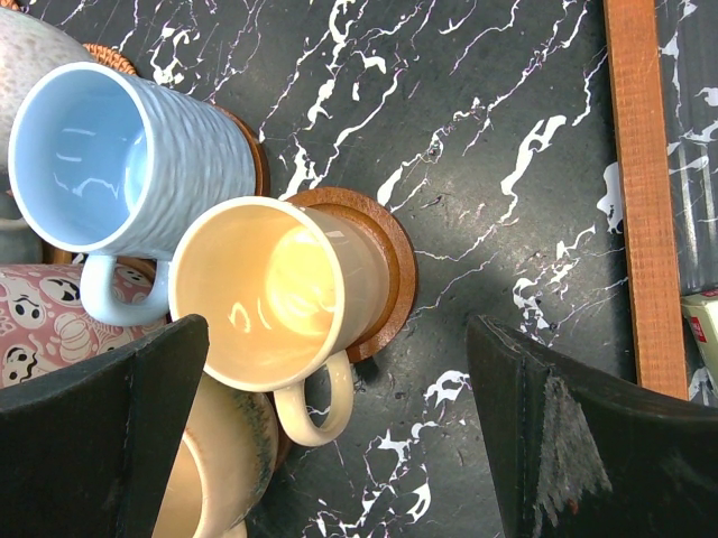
depth at the tan cup at (220,470) - 21 centimeters
estimated depth of the surface at (102,309) - 23 centimeters
range to the yellow-cream cup at (269,291) - 23 centimeters
the pink patterned cup at (45,319) depth estimate - 21 centimeters
more distant: the wooden rack at (641,191) or the dark brown coaster at (394,267) - The dark brown coaster
